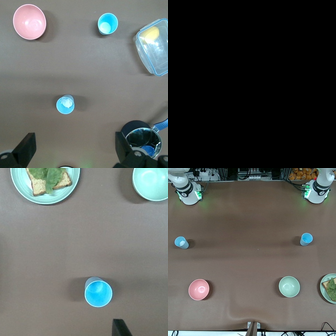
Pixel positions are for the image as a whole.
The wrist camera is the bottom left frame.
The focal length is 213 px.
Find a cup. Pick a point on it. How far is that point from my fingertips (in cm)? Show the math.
Where the fingertips would meet: at (50, 330), depth ≈ 16.4 cm
Cup: at (97, 292), depth ≈ 64.4 cm
Ahead = object depth - fingertip depth = 64.4 - 16.4 = 48.0 cm
Right of the fingertips ≈ 11.4 cm
Down from the fingertips ≈ 6.8 cm
Total distance = sqrt(ahead^2 + right^2 + down^2) = sqrt(48.0^2 + 11.4^2 + 6.8^2) = 49.8 cm
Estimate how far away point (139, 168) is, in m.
0.606
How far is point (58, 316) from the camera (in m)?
0.686
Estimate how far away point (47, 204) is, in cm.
64.3
